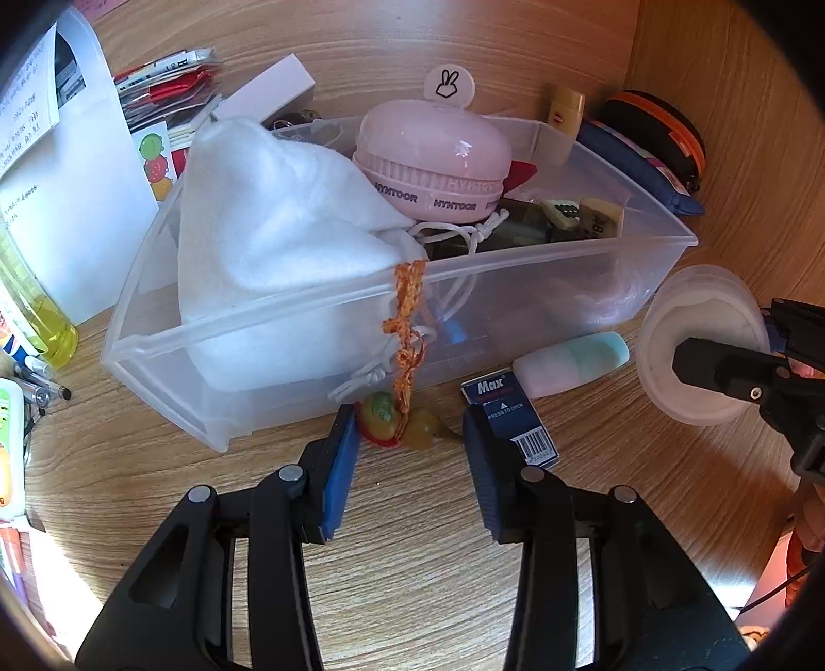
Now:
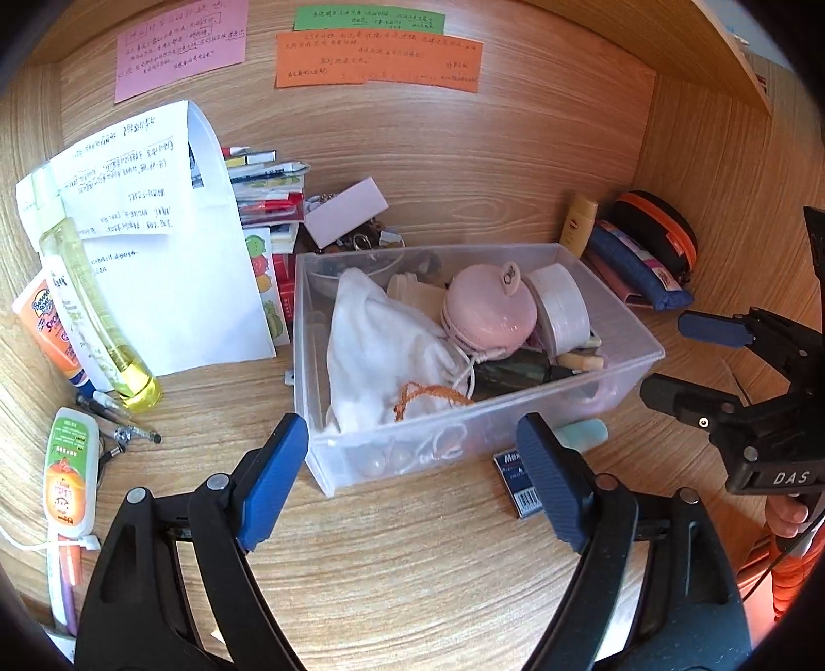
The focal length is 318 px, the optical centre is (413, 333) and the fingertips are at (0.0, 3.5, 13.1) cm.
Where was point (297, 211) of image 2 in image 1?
[196, 95]
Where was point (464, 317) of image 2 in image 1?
[388, 145]
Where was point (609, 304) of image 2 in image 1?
[615, 180]
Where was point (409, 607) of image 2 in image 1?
[332, 622]
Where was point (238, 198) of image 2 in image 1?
[125, 92]
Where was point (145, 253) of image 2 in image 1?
[43, 185]
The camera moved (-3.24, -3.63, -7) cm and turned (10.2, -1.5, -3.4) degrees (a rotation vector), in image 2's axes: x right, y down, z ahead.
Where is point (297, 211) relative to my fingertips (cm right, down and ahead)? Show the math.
Match in image 1: (196, 95)
Lens distortion: too large to triangulate
Depth ≈ 21.0 cm
Right of the camera ≈ -8.5 cm
Down from the camera ≈ -9.0 cm
Offset = (right, down, depth) − fingertips = (-8.5, -9.0, 21.0) − (0.0, 3.5, 13.1) = (-8.5, -12.5, 7.9) cm
Between the fingers? no
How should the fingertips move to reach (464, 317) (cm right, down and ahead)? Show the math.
Match in image 1: (388, 145)
Lens distortion: too large to triangulate
Depth ≈ 18.8 cm
Right of the camera = (x − centre x) × depth ÷ focal length = (464 − 413) × 18.8 ÷ 318 = 3.0 cm
Down from the camera = (y − centre y) × depth ÷ focal length = (317 − 333) × 18.8 ÷ 318 = -0.9 cm
Offset = (right, down, depth) − fingertips = (3.0, -0.9, 18.8) − (0.0, 3.5, 13.1) = (3.0, -4.4, 5.7) cm
Between the fingers? no
